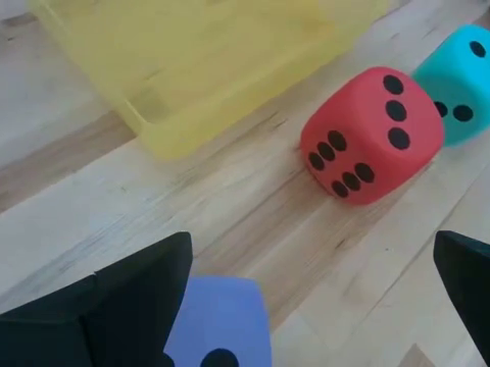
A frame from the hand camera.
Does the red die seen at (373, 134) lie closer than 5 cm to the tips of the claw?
no
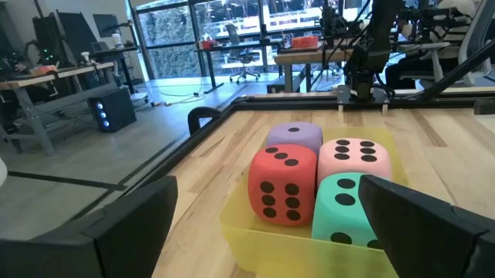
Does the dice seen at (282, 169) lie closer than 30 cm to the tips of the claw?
yes
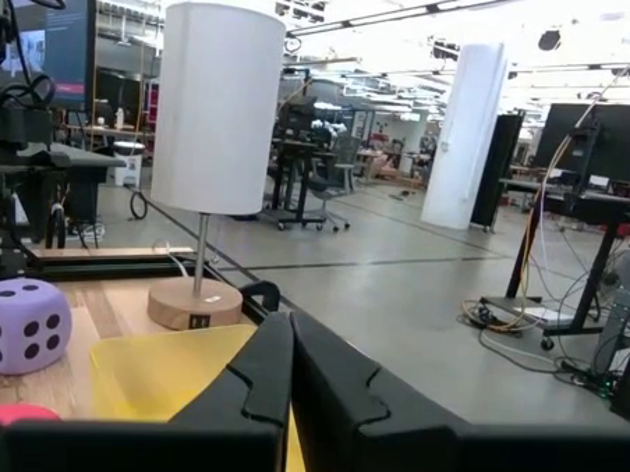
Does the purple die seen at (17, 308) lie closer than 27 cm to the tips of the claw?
no
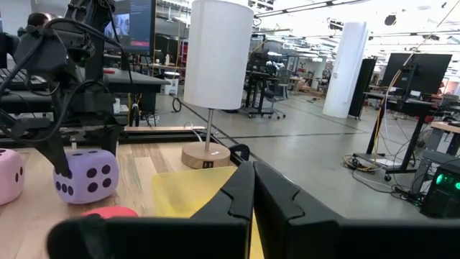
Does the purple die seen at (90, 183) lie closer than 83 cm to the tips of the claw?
yes
